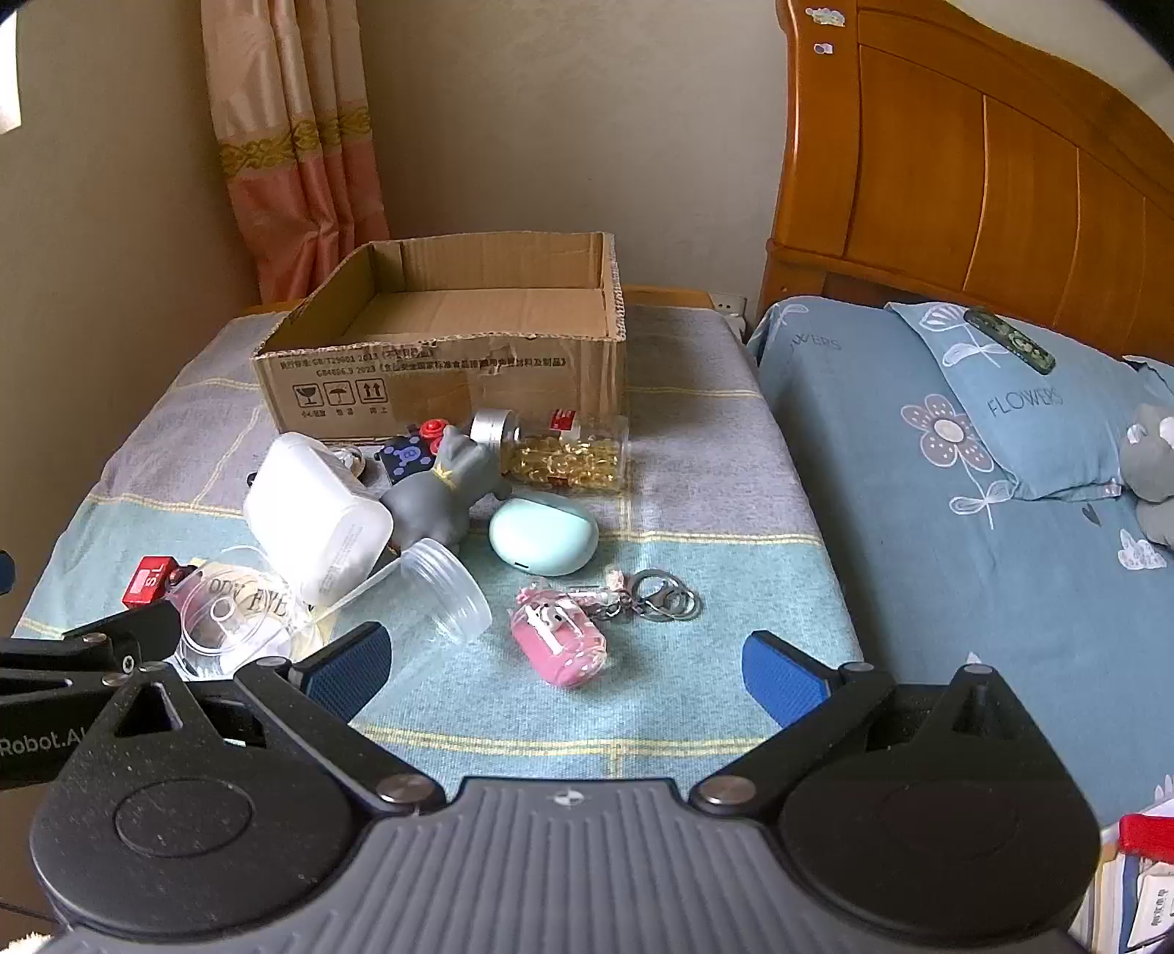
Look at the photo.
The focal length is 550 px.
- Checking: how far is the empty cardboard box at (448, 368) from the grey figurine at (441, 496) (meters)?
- 0.095 m.
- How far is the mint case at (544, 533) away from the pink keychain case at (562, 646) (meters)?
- 0.070 m.
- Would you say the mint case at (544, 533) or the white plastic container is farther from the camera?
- The mint case.
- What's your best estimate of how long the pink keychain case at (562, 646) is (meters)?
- 0.052 m.
